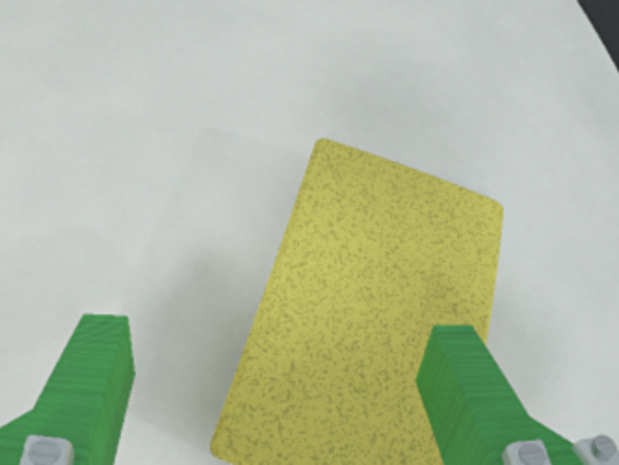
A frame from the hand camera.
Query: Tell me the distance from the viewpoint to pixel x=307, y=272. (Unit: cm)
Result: about 13.7 centimeters
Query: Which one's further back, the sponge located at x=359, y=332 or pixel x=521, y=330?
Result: pixel x=521, y=330
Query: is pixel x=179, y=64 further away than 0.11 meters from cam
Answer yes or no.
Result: yes
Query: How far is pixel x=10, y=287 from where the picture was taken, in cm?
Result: about 14.5 centimeters
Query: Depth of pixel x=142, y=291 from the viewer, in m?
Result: about 0.152 meters
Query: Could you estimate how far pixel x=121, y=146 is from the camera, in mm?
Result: about 174 millimeters
